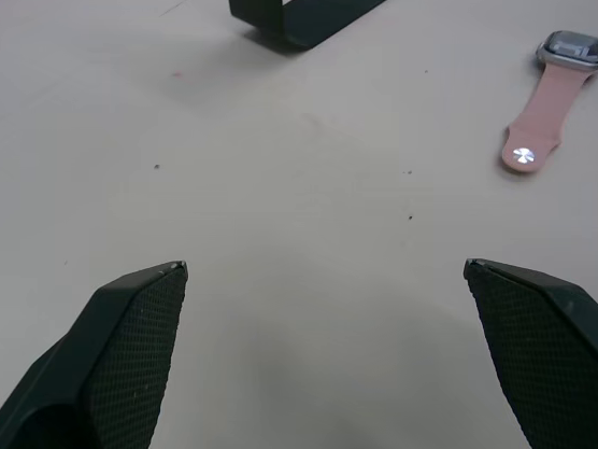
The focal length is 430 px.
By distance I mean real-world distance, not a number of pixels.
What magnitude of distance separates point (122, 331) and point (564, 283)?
0.254 feet

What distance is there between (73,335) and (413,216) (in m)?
0.155

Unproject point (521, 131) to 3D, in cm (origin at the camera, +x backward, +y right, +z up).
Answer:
(-22.2, 11.7, 4.9)

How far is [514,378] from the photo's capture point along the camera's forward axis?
8.0cm

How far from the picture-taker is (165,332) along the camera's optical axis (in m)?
0.087

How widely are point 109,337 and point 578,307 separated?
7.5 centimetres

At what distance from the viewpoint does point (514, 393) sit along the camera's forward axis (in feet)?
0.261

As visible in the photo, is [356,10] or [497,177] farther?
[356,10]

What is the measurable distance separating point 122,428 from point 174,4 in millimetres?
352

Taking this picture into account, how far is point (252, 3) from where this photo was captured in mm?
263

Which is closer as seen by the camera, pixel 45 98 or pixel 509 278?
pixel 509 278

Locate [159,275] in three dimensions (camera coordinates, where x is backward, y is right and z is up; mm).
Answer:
(-86, -29, -10)

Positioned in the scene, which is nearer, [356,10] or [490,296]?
[490,296]

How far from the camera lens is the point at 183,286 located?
100 mm

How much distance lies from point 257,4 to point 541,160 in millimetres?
187

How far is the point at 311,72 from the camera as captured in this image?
270 mm

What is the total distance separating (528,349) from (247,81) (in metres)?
0.235

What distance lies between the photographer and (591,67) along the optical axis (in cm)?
23.8

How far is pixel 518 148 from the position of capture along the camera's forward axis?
21.5 cm

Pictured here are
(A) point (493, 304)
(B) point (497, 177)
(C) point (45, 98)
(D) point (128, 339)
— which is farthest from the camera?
(C) point (45, 98)

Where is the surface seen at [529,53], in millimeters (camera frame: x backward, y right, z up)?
(-265, 145, 107)

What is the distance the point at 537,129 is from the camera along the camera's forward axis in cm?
22.2

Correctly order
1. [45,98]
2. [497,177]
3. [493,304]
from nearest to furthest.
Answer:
1. [493,304]
2. [497,177]
3. [45,98]
